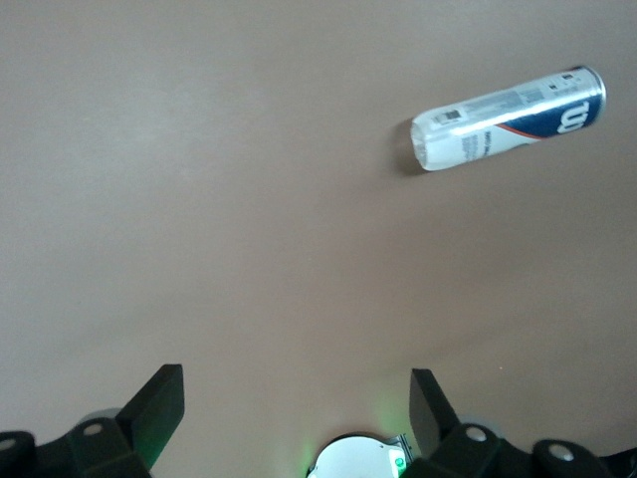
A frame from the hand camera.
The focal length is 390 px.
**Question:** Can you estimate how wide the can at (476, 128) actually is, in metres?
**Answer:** Maybe 0.068 metres.

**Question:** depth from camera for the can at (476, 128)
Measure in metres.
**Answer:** I'd estimate 0.450 metres.

